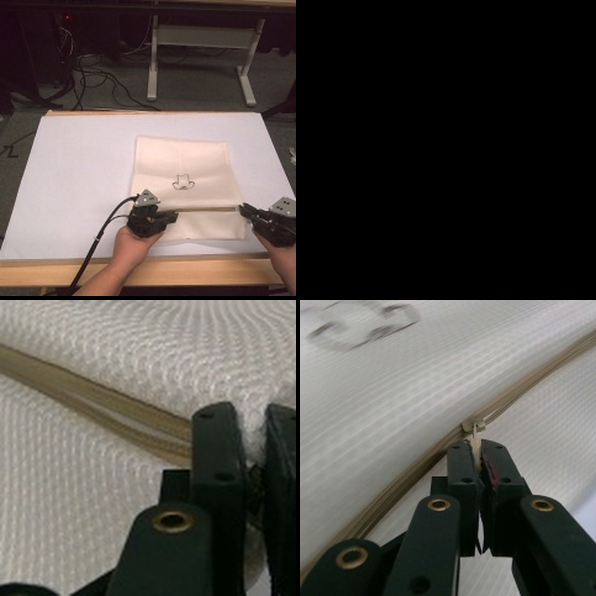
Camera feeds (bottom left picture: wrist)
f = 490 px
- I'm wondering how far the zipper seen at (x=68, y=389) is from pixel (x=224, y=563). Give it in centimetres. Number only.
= 10.6
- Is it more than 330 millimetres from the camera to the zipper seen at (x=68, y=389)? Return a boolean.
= false
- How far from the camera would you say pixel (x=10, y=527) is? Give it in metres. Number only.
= 0.172
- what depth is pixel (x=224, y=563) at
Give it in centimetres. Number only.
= 7.9
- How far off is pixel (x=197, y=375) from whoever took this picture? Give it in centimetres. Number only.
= 13.1
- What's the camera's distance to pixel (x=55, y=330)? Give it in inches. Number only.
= 6.6
